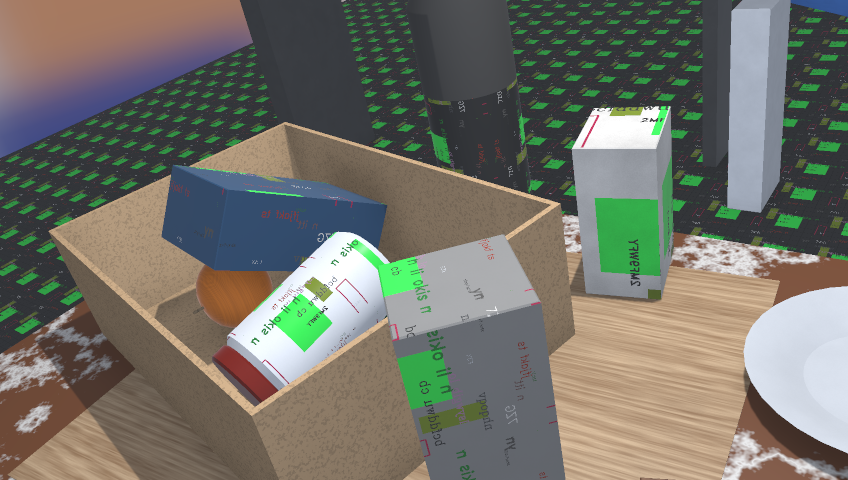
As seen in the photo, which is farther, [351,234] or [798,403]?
[351,234]

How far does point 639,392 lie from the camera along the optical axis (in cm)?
50.9

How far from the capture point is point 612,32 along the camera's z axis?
4234mm

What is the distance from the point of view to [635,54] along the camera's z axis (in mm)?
3836

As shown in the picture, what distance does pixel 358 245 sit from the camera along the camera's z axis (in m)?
0.553

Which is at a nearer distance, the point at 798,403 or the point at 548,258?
the point at 798,403

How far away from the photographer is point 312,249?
0.641 meters

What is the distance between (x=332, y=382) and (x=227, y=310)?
24.7 cm

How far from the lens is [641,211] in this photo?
555mm

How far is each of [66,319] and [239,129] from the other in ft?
11.254

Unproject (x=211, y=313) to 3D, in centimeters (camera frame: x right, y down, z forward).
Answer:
(-18.9, 6.5, 64.2)

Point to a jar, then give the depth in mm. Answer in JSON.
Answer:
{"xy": [306, 318], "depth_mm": 525}

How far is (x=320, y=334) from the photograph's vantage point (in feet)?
1.727

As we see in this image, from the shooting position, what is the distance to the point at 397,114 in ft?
12.335

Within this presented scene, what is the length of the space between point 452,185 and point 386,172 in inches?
3.62

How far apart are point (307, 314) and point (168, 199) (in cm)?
20.4

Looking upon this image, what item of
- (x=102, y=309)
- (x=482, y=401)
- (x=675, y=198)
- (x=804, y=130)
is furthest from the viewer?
(x=804, y=130)

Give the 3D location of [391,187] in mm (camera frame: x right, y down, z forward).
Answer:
(-30, -49, 673)
